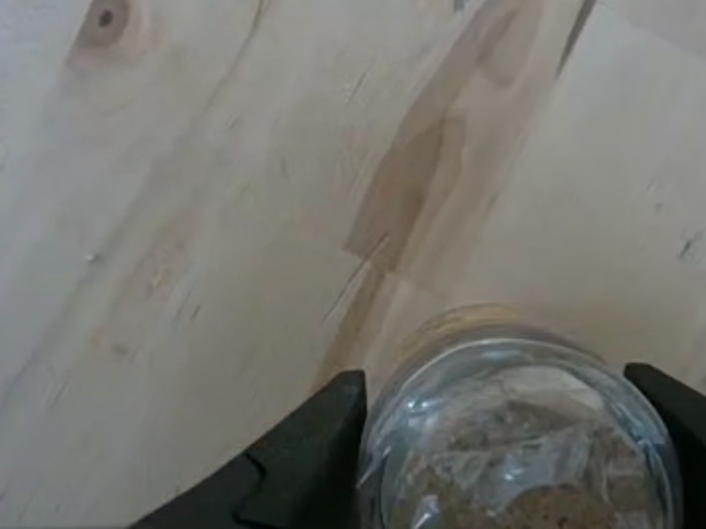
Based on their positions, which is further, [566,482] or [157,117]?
[157,117]

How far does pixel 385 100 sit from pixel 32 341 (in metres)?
0.084

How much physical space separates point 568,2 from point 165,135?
0.082 m

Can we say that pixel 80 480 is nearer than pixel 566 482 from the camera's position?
No

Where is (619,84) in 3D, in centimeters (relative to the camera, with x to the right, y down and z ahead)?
(5.1, -3.5, 11.8)

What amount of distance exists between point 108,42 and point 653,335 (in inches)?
4.73

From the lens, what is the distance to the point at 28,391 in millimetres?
135

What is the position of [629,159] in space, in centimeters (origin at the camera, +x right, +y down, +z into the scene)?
(5.3, -2.0, 11.8)

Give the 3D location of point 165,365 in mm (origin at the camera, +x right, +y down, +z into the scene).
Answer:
(-36, 20, 131)

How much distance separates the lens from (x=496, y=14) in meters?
0.122

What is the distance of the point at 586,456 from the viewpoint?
68 mm

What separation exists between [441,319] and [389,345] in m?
0.011

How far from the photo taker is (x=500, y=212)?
4.79 inches

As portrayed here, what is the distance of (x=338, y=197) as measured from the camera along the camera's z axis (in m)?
0.126

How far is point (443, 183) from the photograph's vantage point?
0.123 metres

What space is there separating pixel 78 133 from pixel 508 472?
0.107 meters

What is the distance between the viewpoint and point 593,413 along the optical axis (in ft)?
0.229

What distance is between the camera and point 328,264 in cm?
12.6

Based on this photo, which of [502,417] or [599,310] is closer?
[502,417]

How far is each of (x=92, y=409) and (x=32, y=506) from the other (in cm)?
2.3

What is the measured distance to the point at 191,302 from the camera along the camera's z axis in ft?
0.426
